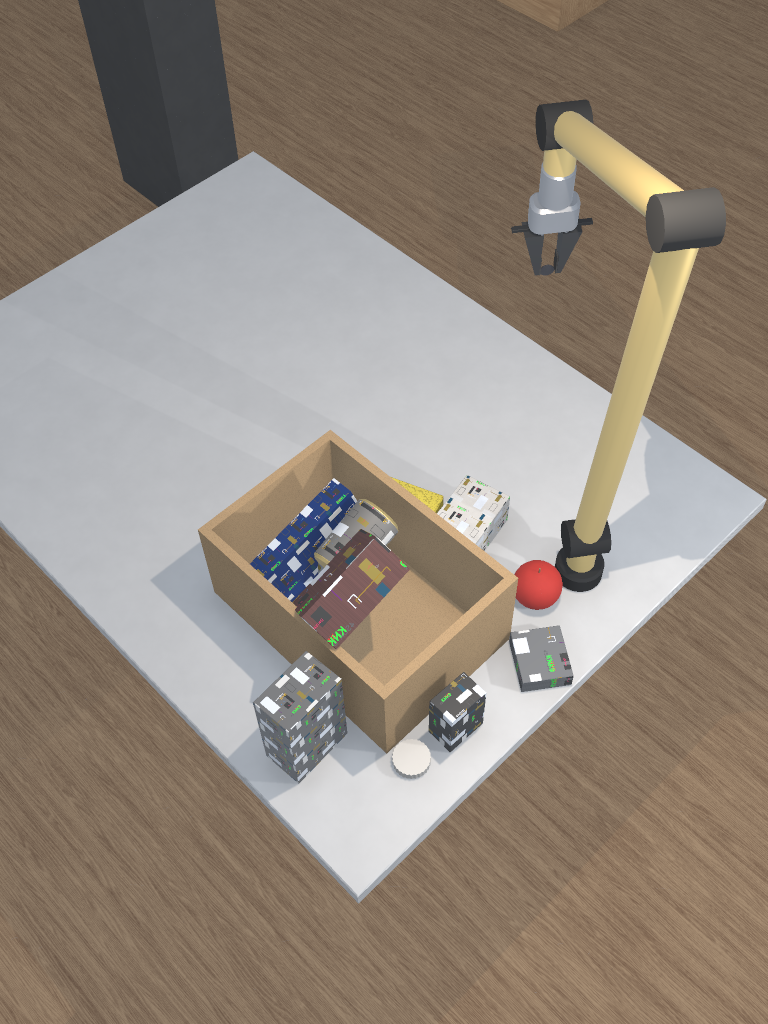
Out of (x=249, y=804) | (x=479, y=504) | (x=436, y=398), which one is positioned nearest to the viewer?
(x=479, y=504)

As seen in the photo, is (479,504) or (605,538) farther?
(479,504)

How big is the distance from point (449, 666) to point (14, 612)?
155.0 cm

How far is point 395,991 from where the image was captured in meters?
2.244

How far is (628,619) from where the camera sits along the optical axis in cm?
172.3

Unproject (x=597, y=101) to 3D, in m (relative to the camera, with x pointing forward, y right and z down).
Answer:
(3.918, 0.735, -1.413)

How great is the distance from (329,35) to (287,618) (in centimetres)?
323.6

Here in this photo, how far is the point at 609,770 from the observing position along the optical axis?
8.210 ft

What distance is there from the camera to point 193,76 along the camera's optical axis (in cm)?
321.2

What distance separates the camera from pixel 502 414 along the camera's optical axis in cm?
196.4

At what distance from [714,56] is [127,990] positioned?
140.33 inches

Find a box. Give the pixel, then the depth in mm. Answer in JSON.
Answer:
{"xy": [303, 541], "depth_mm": 1624}

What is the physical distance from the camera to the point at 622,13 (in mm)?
4229

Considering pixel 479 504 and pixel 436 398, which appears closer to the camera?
pixel 479 504

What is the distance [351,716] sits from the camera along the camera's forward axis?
5.322 ft

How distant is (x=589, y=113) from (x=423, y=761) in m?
0.886

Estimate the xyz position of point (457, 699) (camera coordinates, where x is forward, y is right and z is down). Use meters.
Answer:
(1.543, 0.100, 0.254)

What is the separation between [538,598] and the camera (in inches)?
66.45
